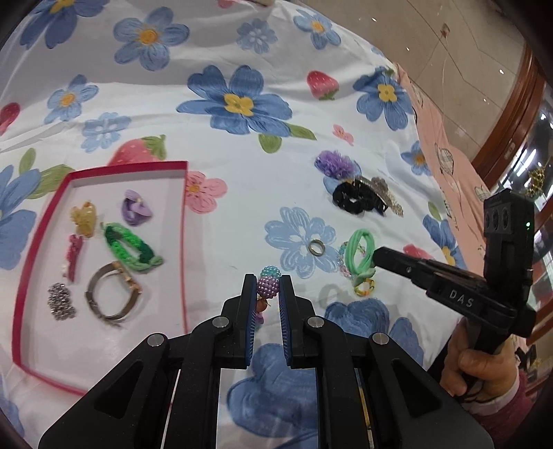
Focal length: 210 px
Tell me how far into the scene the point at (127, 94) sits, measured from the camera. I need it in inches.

roughly 13.0 in

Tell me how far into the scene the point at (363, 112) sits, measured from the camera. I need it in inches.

roughly 22.6 in

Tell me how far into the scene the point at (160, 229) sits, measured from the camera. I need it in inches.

roughly 9.1 in

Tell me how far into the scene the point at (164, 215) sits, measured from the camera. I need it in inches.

roughly 9.6 in

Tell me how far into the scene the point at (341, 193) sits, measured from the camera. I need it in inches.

roughly 13.4 in

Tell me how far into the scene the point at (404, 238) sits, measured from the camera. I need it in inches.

roughly 13.9 in

